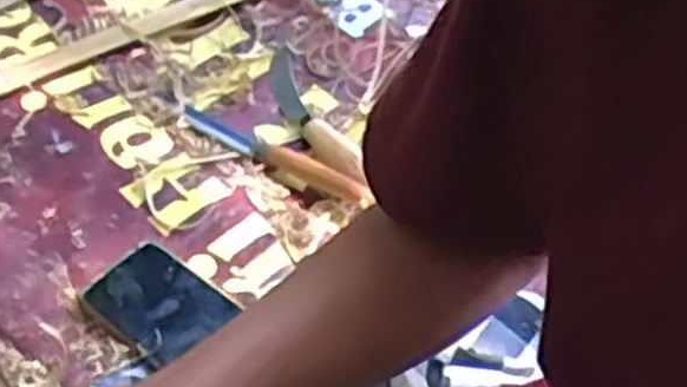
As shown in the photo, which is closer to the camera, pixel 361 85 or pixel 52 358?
pixel 52 358

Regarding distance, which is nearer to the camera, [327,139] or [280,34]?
[327,139]

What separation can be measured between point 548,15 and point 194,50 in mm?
633

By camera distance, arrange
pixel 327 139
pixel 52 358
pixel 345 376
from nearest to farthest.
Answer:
pixel 345 376 < pixel 52 358 < pixel 327 139

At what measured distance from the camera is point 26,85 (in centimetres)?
81.3

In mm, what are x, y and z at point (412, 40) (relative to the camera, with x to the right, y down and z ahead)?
(65, -146, 899)

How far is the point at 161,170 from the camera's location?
76.5cm

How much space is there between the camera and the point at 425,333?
40.9 cm

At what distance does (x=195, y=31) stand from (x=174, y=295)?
0.310 m

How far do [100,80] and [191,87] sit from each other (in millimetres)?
83

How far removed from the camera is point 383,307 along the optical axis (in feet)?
1.273

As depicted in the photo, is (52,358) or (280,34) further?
(280,34)

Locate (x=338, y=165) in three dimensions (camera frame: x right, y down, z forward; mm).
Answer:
(-5, -23, 784)

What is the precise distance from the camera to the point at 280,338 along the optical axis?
1.164 feet

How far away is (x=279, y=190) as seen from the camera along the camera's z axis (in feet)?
2.524

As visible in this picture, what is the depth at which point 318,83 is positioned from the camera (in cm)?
86.0

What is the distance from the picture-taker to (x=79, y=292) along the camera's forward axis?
27.10 inches

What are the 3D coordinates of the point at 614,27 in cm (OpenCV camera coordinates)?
(7.4, -4.6, 26.4)

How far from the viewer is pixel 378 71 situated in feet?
2.794

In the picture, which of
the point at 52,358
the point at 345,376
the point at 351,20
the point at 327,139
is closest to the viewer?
the point at 345,376

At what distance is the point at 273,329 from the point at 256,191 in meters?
0.416

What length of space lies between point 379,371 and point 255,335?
0.213 ft

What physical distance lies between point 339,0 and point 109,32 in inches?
8.85
